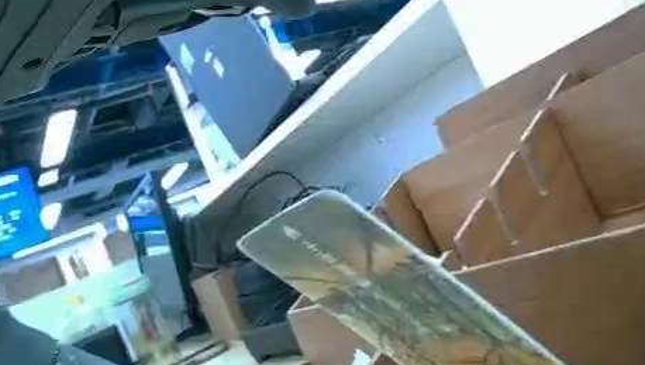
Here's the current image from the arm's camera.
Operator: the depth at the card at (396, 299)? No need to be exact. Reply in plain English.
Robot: The camera is 123 mm from the card at (396, 299).
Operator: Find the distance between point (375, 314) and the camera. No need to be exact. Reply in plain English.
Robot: 136 mm.
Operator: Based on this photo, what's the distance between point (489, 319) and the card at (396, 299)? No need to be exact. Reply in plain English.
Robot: ~22 mm
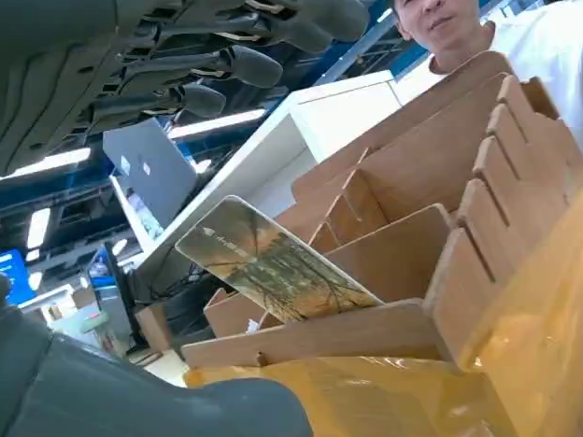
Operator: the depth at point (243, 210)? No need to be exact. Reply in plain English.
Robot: The camera is 118 mm from point (243, 210).
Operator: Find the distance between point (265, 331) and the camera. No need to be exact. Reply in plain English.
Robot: 177 mm.
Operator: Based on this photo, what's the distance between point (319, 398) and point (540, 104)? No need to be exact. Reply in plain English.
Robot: ~176 mm
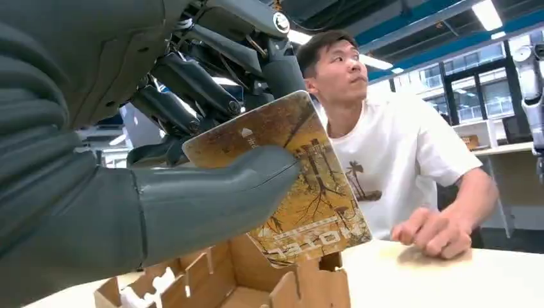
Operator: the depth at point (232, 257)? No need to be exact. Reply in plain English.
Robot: The camera is 270 mm from point (232, 257).
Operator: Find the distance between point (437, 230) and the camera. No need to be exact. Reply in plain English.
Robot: 394 mm.
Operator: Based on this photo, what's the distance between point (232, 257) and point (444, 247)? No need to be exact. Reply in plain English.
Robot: ~305 mm
